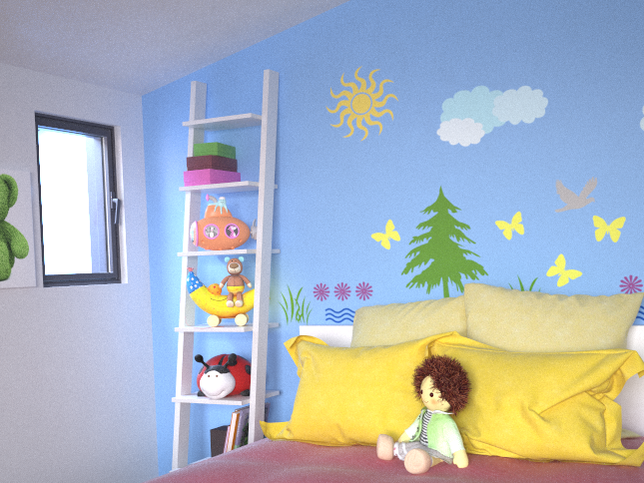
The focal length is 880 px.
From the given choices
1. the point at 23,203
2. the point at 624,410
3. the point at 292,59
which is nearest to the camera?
the point at 624,410

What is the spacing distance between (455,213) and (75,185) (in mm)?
1592

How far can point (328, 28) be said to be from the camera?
361cm

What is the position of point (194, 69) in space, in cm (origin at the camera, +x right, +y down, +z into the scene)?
(-55, -74, 389)

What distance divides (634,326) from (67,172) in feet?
7.57

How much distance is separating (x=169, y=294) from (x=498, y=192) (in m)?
1.58

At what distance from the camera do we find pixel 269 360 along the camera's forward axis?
3.74 m

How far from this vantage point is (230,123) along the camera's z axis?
3679mm

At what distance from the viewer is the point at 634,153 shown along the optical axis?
305 cm

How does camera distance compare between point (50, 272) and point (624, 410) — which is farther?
point (50, 272)

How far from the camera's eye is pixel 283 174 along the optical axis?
12.2ft

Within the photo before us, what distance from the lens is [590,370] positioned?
98.5 inches

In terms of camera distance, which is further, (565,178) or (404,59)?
(404,59)

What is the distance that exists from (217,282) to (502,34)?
1.57 m

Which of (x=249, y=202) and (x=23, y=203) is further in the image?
(x=249, y=202)

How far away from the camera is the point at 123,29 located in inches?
131

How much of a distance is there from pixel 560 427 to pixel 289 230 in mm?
1595

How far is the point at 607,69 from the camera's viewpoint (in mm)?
3097

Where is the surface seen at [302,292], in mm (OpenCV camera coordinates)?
(-83, 214, 3663)

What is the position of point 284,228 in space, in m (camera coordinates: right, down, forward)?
(-0.16, -0.05, 3.71)

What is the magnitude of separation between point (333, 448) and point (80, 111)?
72.4 inches

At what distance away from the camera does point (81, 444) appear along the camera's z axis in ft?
11.8

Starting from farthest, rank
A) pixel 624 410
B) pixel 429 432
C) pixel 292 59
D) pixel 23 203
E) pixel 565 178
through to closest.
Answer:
1. pixel 292 59
2. pixel 23 203
3. pixel 565 178
4. pixel 624 410
5. pixel 429 432
